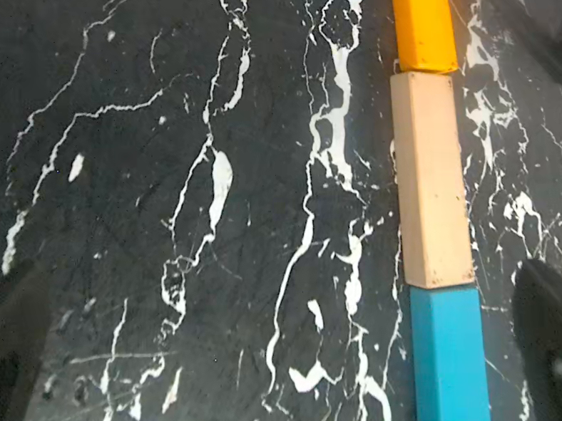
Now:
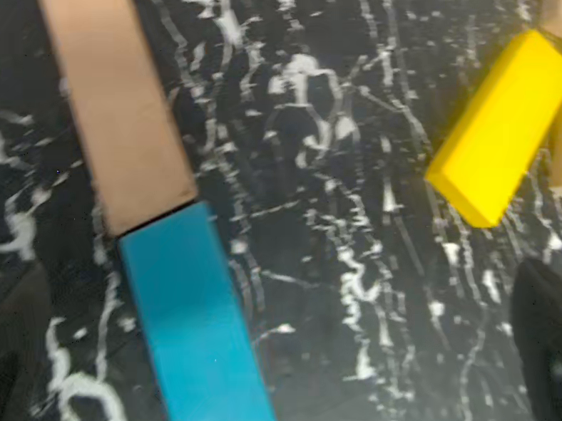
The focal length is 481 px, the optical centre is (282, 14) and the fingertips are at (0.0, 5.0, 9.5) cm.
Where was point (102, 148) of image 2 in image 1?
[428, 219]
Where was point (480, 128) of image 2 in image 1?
out of view
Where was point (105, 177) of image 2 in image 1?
[428, 242]
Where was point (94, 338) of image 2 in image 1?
[383, 354]
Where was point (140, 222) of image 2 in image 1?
[440, 286]
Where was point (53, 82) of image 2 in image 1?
[387, 142]
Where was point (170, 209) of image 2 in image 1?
[458, 284]
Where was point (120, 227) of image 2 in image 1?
[429, 283]
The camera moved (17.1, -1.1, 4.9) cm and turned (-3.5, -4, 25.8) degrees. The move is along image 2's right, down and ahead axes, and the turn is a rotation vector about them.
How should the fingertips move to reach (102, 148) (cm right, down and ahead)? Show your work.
Same point in image 1: (428, 219)
Lens distortion: small
With the camera's turn undone = (428, 219) rotated by (3.5, 4, -25.8) degrees = (531, 100)
Shift in x = 531 − 102 = 429 px
Pixels from centre = 531 − 282 = 249 px
Depth = (focal length × move right − pixels from centre × move ahead) / shift = (481 × 17.1 − 249 × 4.9) / 429 = (8225.1 − 1220.1) / 429 = 7005 / 429 = 16.3 cm
Right of the camera ≈ -6.1 cm
Down from the camera ≈ 4.3 cm
From the fingertips = (right, down, depth) − fingertips = (-6.1, 4.3, 16.3) − (0.0, 5.0, 9.5) = (-6.1, -0.7, 6.8) cm
If I closed now, would that point be between the fingertips? no
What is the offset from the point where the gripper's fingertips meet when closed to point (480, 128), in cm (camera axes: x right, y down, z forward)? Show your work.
Same point in image 1: out of view, so can't triangulate
Estimated depth ≈ 20.8 cm
Right of the camera ≈ 8.6 cm
Down from the camera ≈ 4.7 cm
From the fingertips = (right, down, depth) − fingertips = (8.6, 4.7, 20.8) − (0.0, 5.0, 9.5) = (8.6, -0.3, 11.3) cm
If I closed now, would that point be between the fingertips? no
